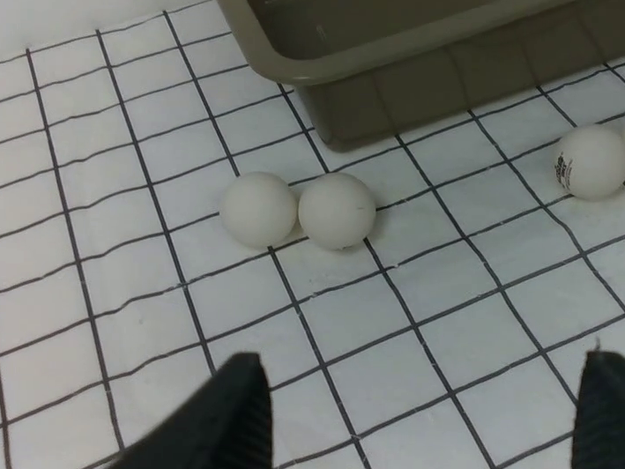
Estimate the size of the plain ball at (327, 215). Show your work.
Actual span ≈ 4.0 cm
Endpoints: (302, 228), (371, 194)
Apparent span = √((371 - 302)² + (228 - 194)²) = 77 px
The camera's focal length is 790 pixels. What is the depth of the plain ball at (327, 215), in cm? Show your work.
Distance = focal length × actual span / apparent span = 790 × 4.0 / 77 = 41.0 cm
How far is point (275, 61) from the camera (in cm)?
38.8
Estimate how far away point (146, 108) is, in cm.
51.3
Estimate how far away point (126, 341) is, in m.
0.398
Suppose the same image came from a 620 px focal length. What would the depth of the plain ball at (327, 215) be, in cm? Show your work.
Distance = focal length × actual span / apparent span = 620 × 4.0 / 77 = 32.2 cm
